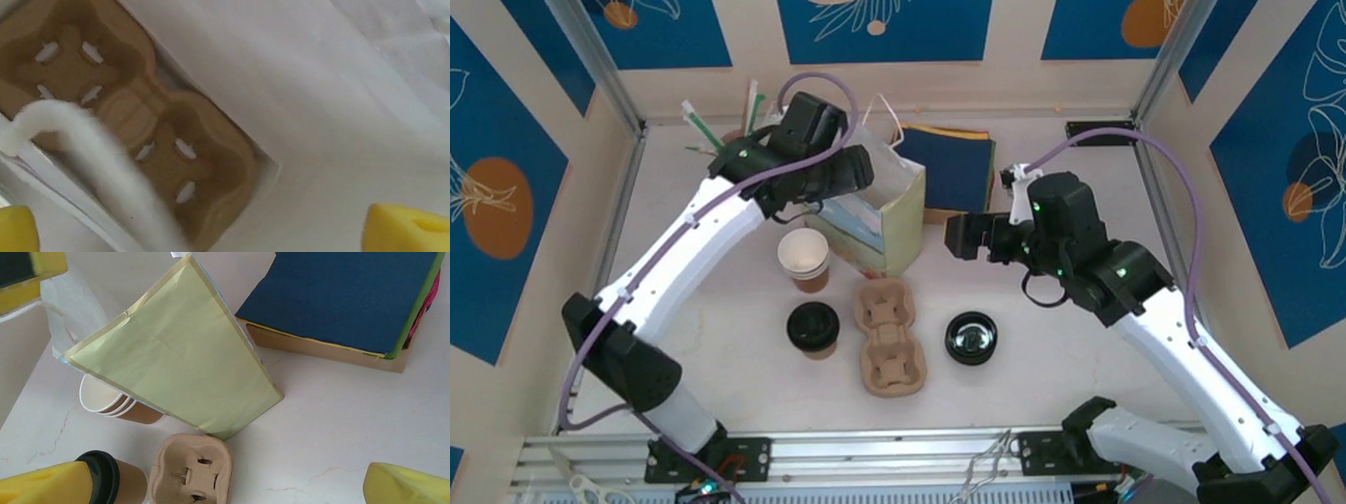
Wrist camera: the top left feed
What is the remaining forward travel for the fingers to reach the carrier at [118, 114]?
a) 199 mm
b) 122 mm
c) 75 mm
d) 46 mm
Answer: a
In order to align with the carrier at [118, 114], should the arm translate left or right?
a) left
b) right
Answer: a
